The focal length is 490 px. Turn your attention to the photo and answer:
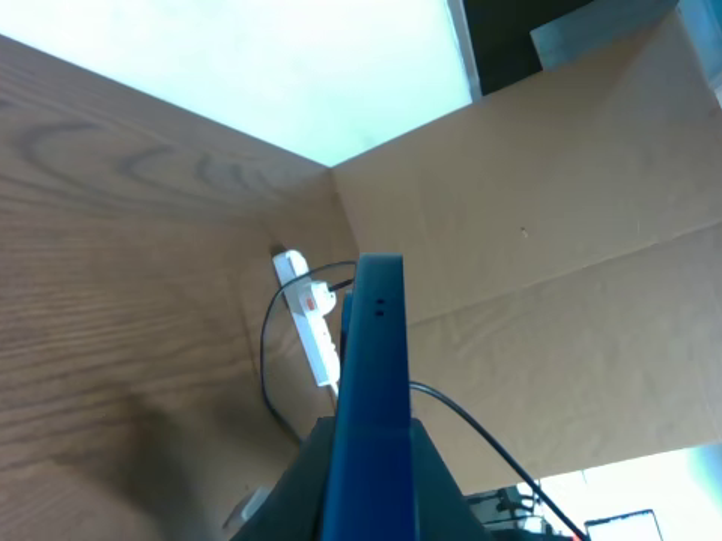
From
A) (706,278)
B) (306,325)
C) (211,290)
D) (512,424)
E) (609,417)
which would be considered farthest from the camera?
(512,424)

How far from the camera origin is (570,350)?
3.331 ft

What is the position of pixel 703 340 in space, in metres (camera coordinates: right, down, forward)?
(0.670, 0.137, 0.928)

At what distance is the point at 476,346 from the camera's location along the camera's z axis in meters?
1.08

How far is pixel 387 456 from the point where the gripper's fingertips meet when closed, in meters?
0.03

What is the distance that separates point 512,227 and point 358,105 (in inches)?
16.64

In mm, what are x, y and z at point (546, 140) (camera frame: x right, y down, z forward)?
(384, -268, 995)

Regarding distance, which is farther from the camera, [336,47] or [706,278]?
[706,278]

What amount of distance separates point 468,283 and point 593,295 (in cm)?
25.7

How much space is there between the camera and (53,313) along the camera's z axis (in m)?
0.37

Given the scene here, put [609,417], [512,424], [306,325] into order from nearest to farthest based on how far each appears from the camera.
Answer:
[306,325] → [609,417] → [512,424]

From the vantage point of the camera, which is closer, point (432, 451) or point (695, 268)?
point (432, 451)

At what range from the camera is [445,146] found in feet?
3.50

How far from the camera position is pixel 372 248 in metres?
1.15

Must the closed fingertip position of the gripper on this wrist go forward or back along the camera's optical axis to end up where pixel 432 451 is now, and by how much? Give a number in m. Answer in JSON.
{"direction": "back", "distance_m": 0.018}

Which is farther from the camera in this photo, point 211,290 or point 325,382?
point 325,382

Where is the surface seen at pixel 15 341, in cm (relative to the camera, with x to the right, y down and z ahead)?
(-23.6, 4.9, 33.8)

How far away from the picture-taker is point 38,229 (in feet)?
1.27

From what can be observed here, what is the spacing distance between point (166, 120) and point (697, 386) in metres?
1.05

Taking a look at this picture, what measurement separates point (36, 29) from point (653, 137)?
0.99m

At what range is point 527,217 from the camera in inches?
40.24

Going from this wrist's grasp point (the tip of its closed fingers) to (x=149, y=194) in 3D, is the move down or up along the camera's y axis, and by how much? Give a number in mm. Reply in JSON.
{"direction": "up", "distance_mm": 115}

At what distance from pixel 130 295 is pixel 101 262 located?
0.125 feet

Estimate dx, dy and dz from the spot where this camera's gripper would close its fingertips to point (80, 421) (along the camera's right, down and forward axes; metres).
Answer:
(-0.207, 0.077, 0.266)

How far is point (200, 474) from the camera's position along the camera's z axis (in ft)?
1.49

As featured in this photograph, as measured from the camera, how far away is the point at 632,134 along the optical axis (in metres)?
0.94

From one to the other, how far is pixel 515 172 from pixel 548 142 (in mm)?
88
